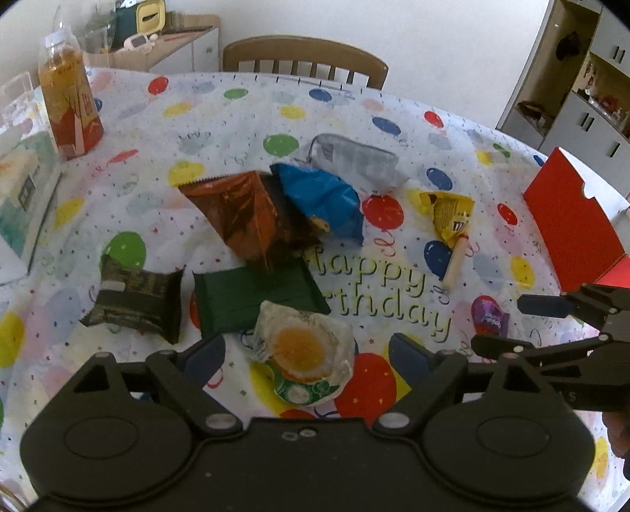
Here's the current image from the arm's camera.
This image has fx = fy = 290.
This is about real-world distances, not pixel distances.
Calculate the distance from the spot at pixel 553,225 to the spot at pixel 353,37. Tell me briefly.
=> Approximately 989 mm.
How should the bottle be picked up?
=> Grip its sides, keeping it upright.
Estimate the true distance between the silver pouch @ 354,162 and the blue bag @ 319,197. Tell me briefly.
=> Looks like 102 mm.
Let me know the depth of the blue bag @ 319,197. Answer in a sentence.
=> I'd say 211 mm.
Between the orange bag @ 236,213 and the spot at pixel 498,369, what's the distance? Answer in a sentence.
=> I'd say 180 mm.
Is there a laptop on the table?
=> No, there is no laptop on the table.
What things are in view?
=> Assorted packets, a bottle, a red box, a chair, a patterned tablecloth, cabinets and black grippers.
